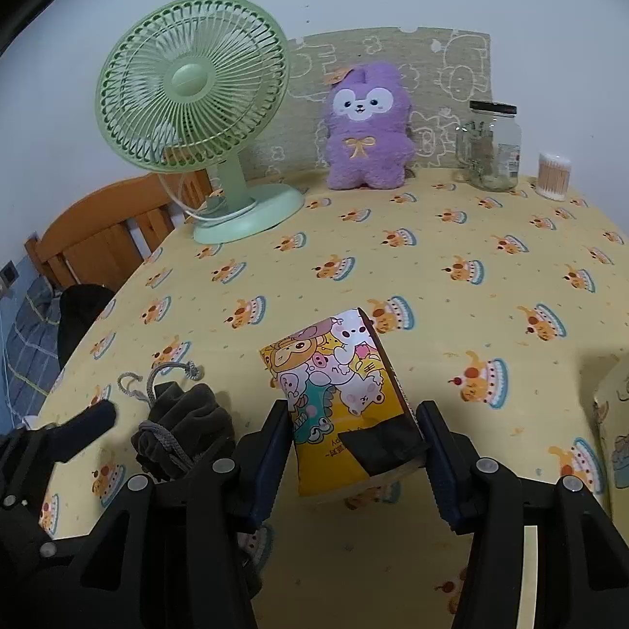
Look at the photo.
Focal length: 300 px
From where the picture was taken, the cartoon tissue pack @ (358, 438) is about 4 inches away.
